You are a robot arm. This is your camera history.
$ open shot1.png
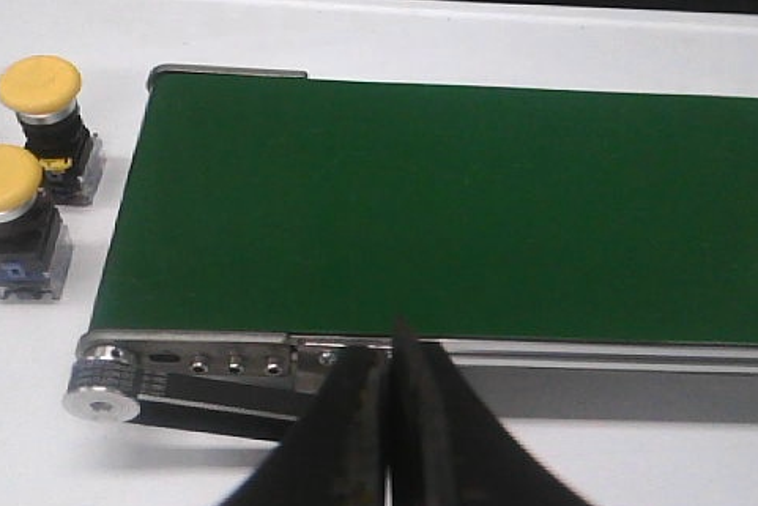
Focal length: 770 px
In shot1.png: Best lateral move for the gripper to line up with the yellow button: left.
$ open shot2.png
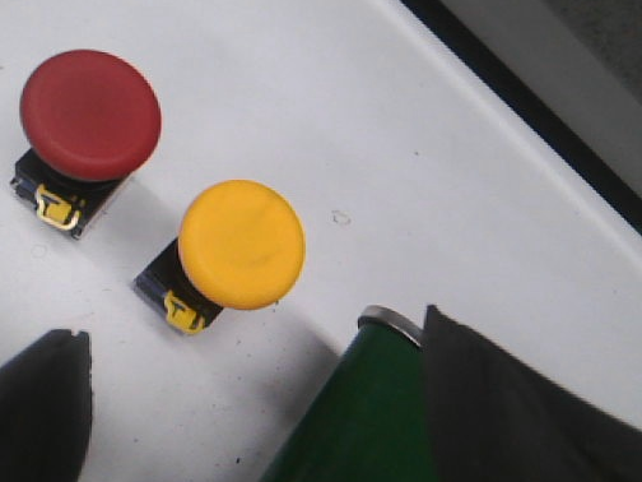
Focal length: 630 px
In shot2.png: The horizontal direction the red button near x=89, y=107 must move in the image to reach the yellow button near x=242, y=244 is right.
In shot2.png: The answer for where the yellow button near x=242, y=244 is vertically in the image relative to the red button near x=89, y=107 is down.
